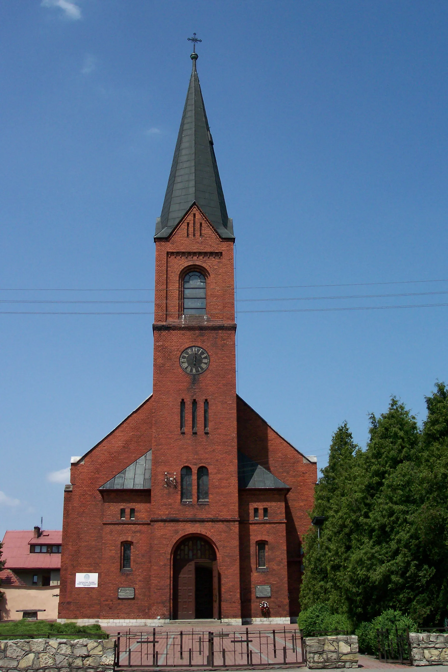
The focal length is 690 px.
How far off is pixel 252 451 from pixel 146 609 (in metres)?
9.70

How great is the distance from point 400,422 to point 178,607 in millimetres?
14602

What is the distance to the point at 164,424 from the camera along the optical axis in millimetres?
34125

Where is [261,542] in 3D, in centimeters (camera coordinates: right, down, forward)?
(181, 992, 3344)

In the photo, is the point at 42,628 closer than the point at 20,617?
Yes

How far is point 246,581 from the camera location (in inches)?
1284

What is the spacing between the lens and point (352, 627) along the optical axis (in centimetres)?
2269

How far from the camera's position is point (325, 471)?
32.1 metres

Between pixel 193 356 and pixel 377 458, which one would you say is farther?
pixel 193 356

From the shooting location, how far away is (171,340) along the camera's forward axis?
116 feet

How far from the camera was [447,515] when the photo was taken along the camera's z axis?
19703mm

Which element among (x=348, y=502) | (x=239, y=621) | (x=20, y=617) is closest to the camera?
(x=348, y=502)

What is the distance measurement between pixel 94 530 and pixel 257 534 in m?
8.22

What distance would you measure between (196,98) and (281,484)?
23812 millimetres

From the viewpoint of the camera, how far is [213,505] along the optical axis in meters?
32.9

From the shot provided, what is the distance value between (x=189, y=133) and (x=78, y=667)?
31161 millimetres

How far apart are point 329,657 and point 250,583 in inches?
574

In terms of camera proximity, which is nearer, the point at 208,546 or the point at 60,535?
the point at 208,546

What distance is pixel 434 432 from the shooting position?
22.7 meters

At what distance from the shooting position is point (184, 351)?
35.3m

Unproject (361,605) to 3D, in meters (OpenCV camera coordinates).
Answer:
(4.50, 8.80, 22.69)

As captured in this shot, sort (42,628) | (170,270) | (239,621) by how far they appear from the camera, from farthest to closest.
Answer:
(170,270) → (239,621) → (42,628)

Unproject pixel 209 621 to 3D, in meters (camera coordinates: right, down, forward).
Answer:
(-0.64, 12.81, 31.12)
